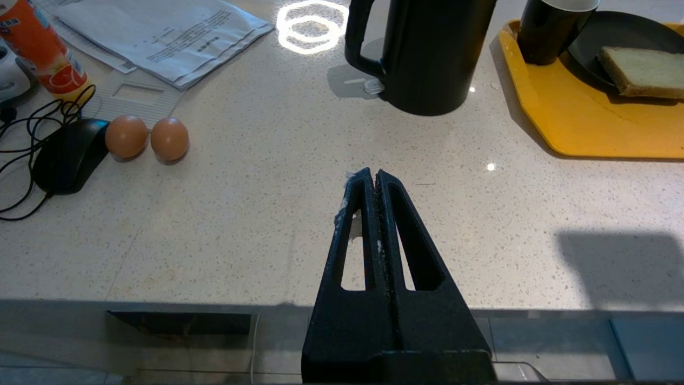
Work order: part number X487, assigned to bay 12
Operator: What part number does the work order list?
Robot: X487
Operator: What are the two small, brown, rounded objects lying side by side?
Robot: Eggs
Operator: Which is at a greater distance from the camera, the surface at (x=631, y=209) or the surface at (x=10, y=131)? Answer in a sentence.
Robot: As for the surface at (x=631, y=209) and the surface at (x=10, y=131), the farther away is the surface at (x=10, y=131).
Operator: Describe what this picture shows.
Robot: A black gripper points over a pale speckled countertop holding eggs, a computer mouse, papers, a large black vessel with a handle, and a yellow tray with food and dishes.
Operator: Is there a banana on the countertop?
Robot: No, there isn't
